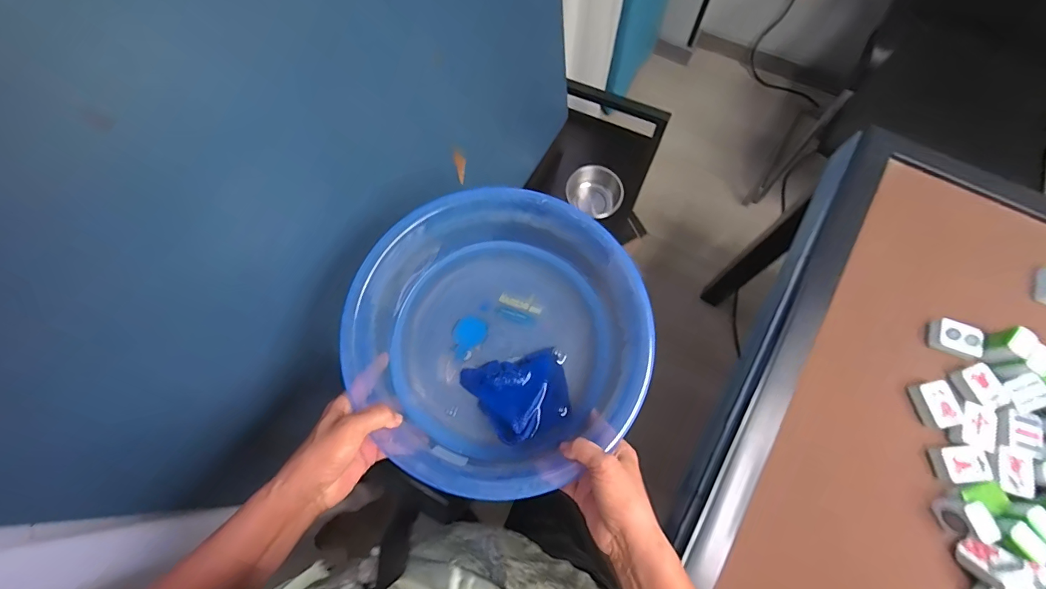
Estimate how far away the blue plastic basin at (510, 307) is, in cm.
50.4
